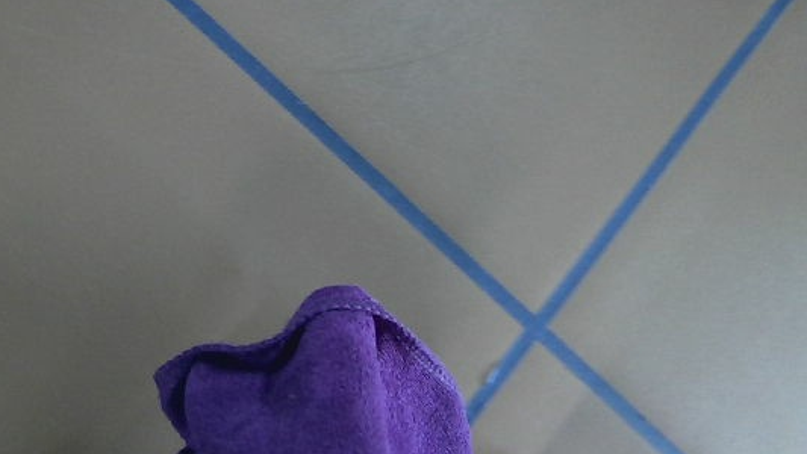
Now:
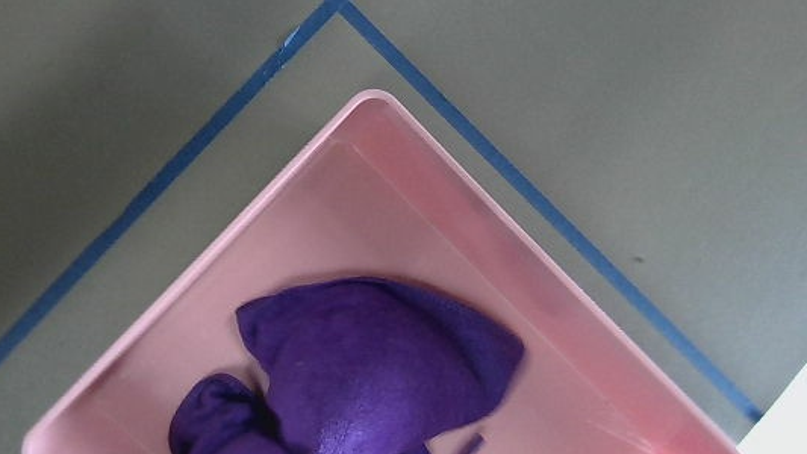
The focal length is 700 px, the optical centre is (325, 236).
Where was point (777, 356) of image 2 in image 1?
out of view
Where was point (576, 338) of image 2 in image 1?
out of view
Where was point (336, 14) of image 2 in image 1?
[536, 342]
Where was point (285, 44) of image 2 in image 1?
[488, 379]
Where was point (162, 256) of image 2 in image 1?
out of view
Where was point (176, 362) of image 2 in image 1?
out of view
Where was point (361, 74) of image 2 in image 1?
[563, 403]
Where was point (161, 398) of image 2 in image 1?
out of view
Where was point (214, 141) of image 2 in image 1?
out of view
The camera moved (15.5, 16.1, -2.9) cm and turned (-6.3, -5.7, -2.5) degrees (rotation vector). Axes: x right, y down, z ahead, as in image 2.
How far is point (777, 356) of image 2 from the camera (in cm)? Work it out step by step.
Match in image 1: out of view, so can't triangulate
Depth ≈ 47.5 cm
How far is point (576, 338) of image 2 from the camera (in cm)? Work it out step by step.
Match in image 1: out of view, so can't triangulate
Depth ≈ 42.6 cm
